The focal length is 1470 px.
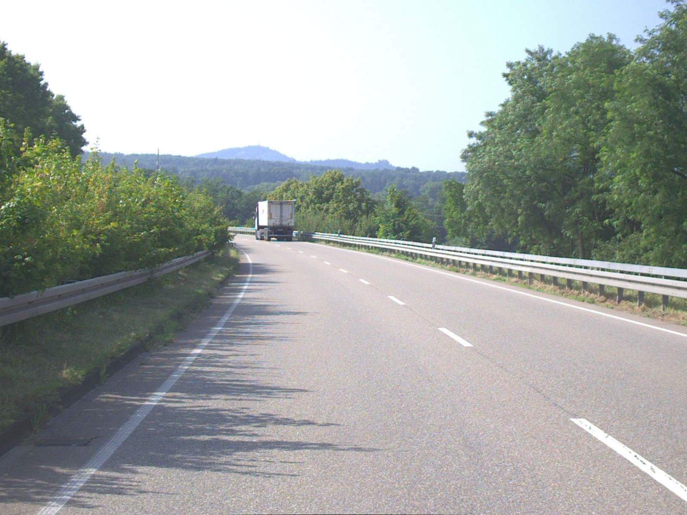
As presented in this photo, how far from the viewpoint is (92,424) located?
39.3ft

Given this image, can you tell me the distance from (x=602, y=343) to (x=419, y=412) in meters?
8.90

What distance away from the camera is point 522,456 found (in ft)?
34.2

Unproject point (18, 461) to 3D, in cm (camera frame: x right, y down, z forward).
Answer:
(-222, 139, 1005)

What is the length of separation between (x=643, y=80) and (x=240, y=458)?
63.4 metres

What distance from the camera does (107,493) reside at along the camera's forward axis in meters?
8.77

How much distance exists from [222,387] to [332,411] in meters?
2.13

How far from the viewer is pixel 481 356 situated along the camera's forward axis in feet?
62.1

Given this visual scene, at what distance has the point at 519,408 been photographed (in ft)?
43.9

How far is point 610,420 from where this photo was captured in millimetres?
12563

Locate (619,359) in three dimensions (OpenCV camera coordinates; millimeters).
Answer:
(3501, 1288, 18704)

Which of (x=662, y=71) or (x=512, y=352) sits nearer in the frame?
(x=512, y=352)

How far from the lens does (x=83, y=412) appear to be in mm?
12715

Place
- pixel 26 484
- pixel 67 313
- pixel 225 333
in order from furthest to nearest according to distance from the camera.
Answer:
pixel 225 333 > pixel 67 313 > pixel 26 484

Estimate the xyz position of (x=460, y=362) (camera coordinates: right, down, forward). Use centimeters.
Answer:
(144, 128, 1804)

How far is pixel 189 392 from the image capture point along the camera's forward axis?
1440 cm

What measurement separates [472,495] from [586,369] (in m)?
8.63

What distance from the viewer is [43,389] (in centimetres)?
1227

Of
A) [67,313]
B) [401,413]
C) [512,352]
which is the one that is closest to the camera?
[401,413]

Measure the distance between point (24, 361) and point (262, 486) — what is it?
5915 millimetres

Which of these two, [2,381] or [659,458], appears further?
[2,381]

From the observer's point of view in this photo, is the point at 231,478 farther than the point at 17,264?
No

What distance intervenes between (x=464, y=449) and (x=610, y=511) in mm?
2471
